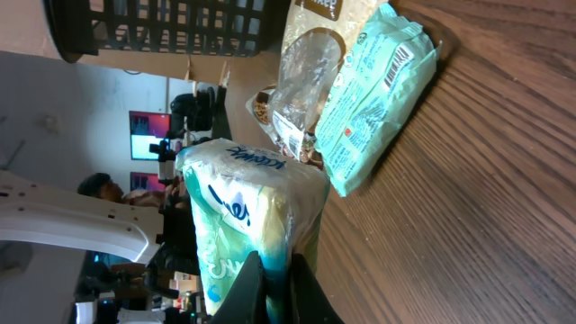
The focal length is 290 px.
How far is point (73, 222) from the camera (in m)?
0.339
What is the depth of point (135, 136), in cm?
295.5
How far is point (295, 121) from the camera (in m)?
0.298
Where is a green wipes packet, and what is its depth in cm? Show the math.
Location: (389, 67)
Edge pixels: (326, 166), (416, 23)
Apparent size = √((416 − 326)² + (166 − 23)²) = 169 px
Actual size ≈ 11.9 cm
Depth = focal length × actual size / apparent size = 290 × 11.9 / 169 = 20.4 cm
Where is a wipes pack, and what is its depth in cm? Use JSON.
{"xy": [258, 193], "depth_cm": 8.6}
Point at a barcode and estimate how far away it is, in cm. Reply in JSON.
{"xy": [402, 55], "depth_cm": 17.6}
